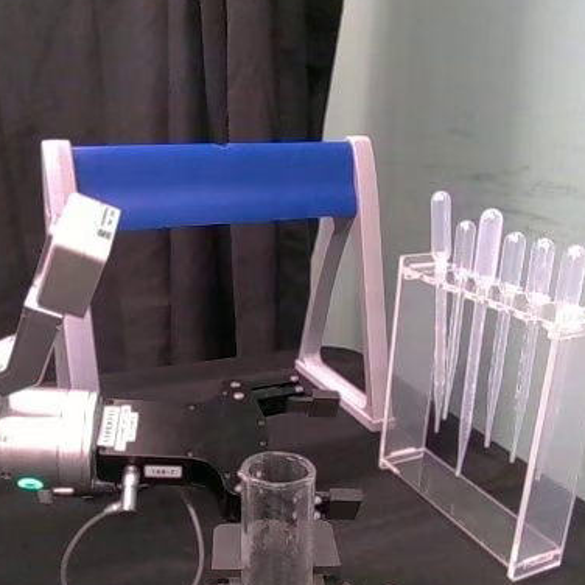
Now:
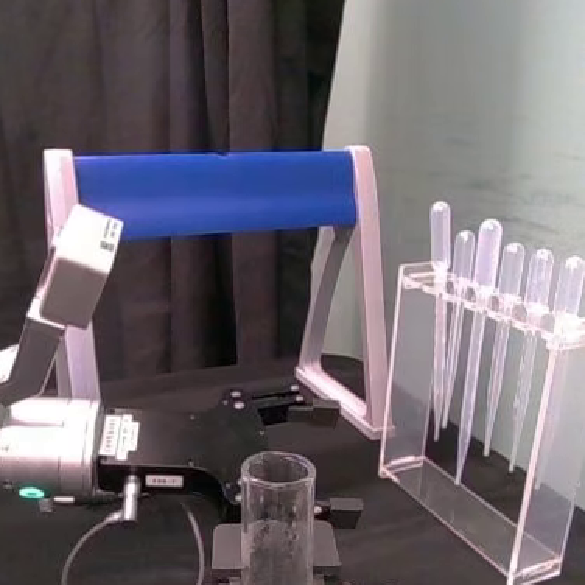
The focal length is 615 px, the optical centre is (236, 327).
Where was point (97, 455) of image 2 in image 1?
[95, 445]
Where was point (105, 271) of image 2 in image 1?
[102, 259]
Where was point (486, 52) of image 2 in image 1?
[486, 42]
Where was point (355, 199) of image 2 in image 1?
[355, 190]
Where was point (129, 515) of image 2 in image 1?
[128, 506]
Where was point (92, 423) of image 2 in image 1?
[91, 414]
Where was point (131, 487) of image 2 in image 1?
[130, 478]
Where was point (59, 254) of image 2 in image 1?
[56, 242]
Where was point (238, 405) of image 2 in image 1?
[238, 396]
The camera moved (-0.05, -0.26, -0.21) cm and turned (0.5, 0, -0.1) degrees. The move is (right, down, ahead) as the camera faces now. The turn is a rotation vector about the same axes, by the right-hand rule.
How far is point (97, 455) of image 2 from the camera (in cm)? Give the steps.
Match in image 1: (95, 445)
Lens distortion: small
Without the rotation = (95, 445) rotated by (-0.5, 0, 0.1) degrees = (95, 450)
Parallax in y = 450 − 455 = -5 px, too small to triangulate
Estimated depth ≈ 34.1 cm
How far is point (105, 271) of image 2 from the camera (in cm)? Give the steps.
Match in image 1: (102, 259)
Lens distortion: small
Without the rotation = (102, 259) rotated by (-0.5, 0, 0.1) degrees = (102, 264)
Parallax in y = 264 − 271 = -7 px, too small to triangulate
Estimated depth ≈ 26.0 cm
